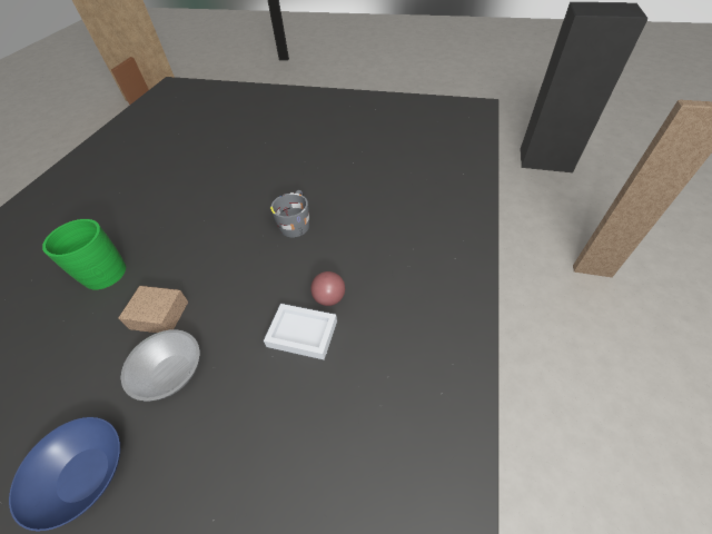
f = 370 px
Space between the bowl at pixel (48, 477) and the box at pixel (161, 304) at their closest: 0.145 metres
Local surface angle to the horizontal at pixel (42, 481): 41°
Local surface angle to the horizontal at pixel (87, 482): 0°
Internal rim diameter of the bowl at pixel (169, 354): 0.099 metres
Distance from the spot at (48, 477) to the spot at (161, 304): 0.254 metres
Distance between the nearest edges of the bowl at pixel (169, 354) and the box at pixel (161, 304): 0.015 metres
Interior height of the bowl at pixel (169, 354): 0.033 metres
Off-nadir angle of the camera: 40°
